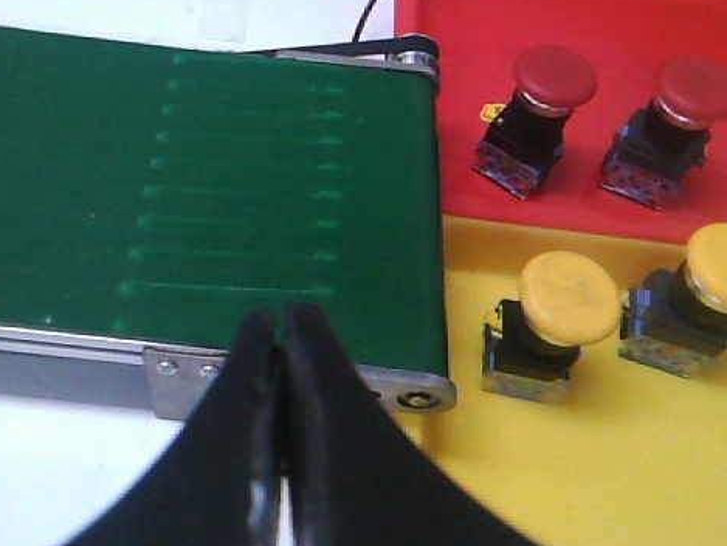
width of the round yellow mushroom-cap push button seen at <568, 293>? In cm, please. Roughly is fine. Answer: 4
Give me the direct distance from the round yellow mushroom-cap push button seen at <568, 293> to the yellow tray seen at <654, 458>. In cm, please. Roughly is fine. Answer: 10
